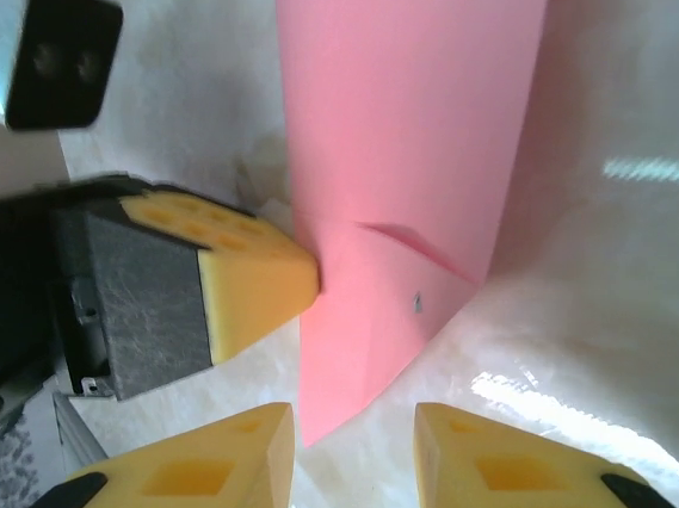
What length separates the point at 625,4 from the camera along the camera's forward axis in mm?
81

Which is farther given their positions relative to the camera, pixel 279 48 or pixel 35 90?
pixel 279 48

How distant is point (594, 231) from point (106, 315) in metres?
0.118

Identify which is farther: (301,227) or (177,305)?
(301,227)

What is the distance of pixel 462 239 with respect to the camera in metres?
0.114

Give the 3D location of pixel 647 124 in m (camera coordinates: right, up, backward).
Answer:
(0.055, 0.023, -0.081)

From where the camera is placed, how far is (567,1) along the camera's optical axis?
0.287 feet

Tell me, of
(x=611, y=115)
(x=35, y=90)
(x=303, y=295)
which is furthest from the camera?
(x=303, y=295)

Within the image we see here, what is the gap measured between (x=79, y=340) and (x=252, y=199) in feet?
0.251

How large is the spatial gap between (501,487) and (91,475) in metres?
0.059

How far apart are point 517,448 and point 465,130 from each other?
0.070 meters

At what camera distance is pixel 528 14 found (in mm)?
93

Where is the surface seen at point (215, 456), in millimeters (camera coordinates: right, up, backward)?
(-18, -30, -71)

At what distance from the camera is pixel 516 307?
10.6 cm

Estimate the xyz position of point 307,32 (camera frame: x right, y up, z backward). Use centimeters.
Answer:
(-1.0, 6.7, -14.0)

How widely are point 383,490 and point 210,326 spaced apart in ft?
0.266

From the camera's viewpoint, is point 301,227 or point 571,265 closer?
point 571,265

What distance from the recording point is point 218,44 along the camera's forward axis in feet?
0.595

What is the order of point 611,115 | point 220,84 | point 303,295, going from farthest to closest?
point 220,84 > point 303,295 > point 611,115

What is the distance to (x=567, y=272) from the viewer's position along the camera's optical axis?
96 millimetres

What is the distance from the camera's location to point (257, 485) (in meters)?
0.064

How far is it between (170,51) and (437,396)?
187 mm

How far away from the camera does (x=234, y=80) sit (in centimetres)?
17.7
